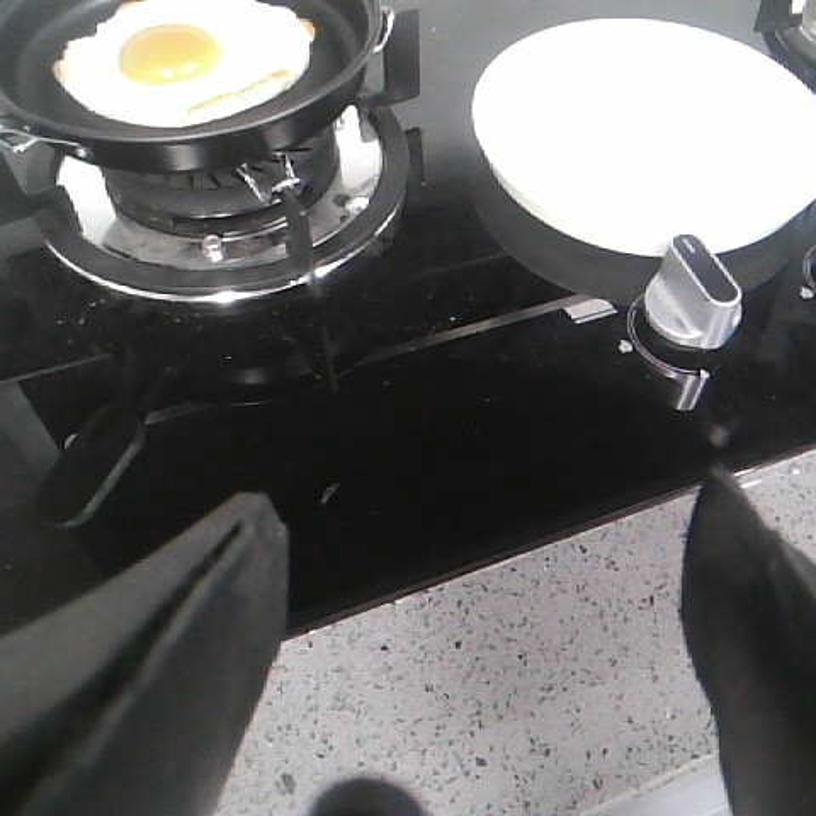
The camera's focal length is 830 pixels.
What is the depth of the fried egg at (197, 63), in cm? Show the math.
Physical size: about 10.3 cm
Edge pixels: (56, 63), (308, 63)
Size in pixels = 308 - 56 = 252 px
Depth = focal length * physical size / size in pixels = 830 * 10.3 / 252 = 33.9 cm
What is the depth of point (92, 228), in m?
0.374
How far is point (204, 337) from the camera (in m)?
0.353
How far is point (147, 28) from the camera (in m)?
0.360
